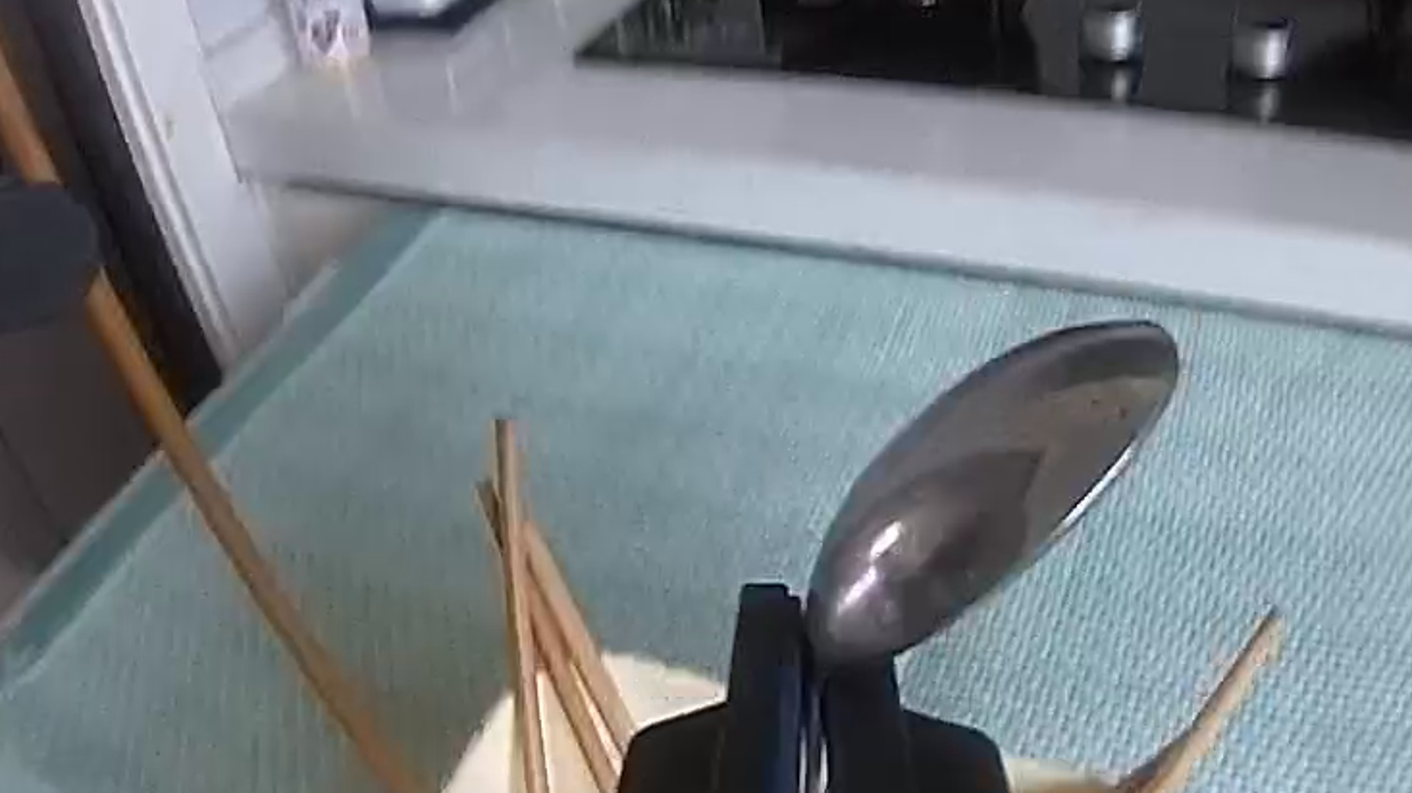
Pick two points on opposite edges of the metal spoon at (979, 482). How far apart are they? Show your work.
Actual size ≈ 1.9 cm
Edges: (923, 412), (1037, 553)
Apparent size = √((1037 - 923)² + (553 - 412)²) = 181 px
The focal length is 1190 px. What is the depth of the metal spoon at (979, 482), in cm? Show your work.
Depth = focal length · actual size / apparent size = 1190 · 1.9 / 181 = 12.5 cm
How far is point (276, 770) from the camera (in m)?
0.406
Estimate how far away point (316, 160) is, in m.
0.759
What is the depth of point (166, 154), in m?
0.729
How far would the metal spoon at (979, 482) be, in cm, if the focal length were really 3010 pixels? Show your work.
Depth = focal length · actual size / apparent size = 3010 · 1.9 / 181 = 31.6 cm
